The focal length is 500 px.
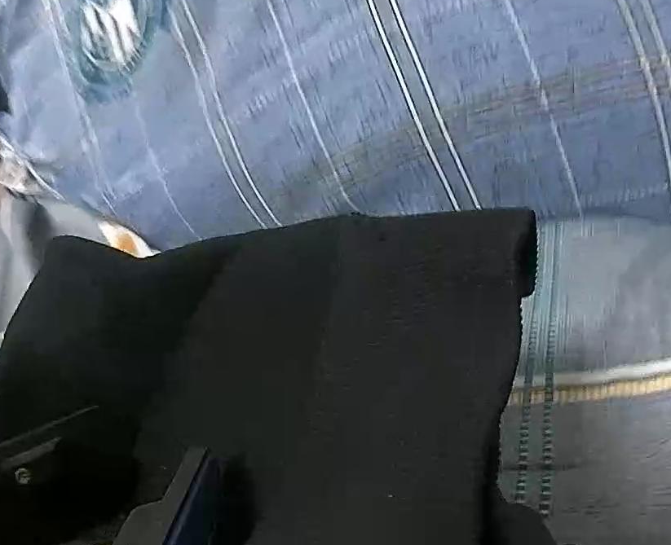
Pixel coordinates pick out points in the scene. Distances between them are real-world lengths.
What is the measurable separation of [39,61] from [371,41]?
0.36 m

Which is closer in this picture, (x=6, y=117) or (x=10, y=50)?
(x=10, y=50)

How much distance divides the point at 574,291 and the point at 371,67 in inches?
7.68

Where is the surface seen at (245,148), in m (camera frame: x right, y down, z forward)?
(-0.071, -0.099, 0.384)

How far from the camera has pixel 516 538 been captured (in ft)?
0.24

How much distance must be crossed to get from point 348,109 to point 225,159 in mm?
114

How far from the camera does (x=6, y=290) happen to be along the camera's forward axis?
0.40 meters

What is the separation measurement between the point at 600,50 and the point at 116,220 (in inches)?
17.35

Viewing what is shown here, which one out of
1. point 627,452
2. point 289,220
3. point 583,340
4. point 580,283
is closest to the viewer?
point 627,452

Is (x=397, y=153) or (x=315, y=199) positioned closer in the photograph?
(x=397, y=153)

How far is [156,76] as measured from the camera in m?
0.39

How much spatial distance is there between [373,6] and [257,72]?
0.335 ft

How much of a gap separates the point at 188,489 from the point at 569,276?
0.25m

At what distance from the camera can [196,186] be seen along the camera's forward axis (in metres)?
0.42

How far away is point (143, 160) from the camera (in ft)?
1.40

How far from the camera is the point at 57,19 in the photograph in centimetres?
41.0

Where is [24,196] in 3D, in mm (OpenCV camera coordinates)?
(-336, -91, 466)

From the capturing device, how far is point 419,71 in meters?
0.31

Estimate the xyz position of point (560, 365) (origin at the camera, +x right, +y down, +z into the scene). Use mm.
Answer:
(109, 43, 222)

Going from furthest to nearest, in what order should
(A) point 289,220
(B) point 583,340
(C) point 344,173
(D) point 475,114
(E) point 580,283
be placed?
(A) point 289,220
(C) point 344,173
(D) point 475,114
(E) point 580,283
(B) point 583,340

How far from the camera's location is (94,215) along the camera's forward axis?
46.6cm

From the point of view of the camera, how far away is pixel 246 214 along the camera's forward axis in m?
0.41

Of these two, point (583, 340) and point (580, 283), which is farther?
point (580, 283)
